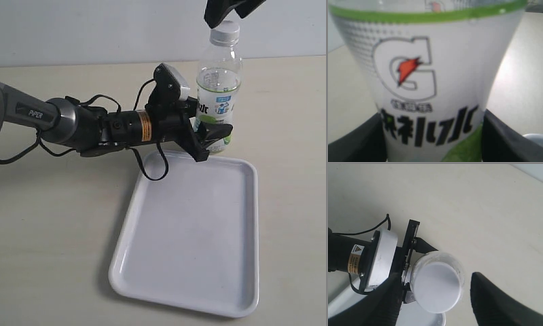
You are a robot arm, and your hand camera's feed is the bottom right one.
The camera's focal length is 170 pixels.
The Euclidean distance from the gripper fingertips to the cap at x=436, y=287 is 5 mm.
